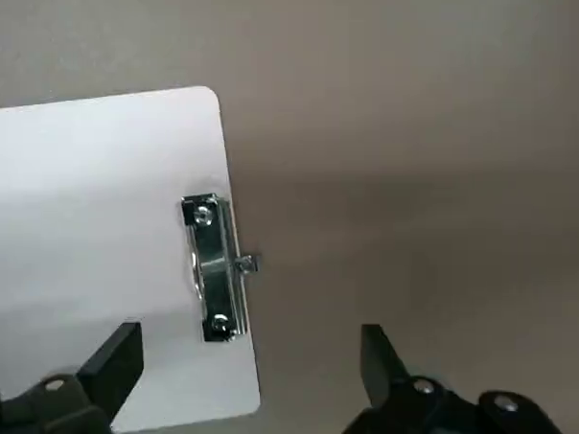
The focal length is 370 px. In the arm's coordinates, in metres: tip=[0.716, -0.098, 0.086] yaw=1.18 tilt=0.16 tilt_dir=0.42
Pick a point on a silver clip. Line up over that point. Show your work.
Silver clip: pixel (218, 265)
Spot straight below the gripper: (248, 259)
Gap right in the picture ~ -0.019 m
Gap up in the picture ~ -0.001 m
Picture right, in the arm's axes = (cos(yaw), sin(yaw)) = (cos(1.18), sin(1.18)) = (0.381, 0.925)
Picture up, in the arm's axes = (-sin(yaw), cos(yaw)) = (-0.925, 0.381)
Move = gap right * picture right + gap up * picture up = -0.019 * (0.381, 0.925) + (-0.001) * (-0.925, 0.381) = (-0.006, -0.018) m
Goal = tip + move = (0.716, -0.098) + (-0.006, -0.018) = (0.710, -0.116) m
Distance to move = sqrt((-0.006)**2 + (-0.018)**2) = 0.019 m
Lined up to begin with (within 0.02 m)? 0.019 < 0.02, so yes
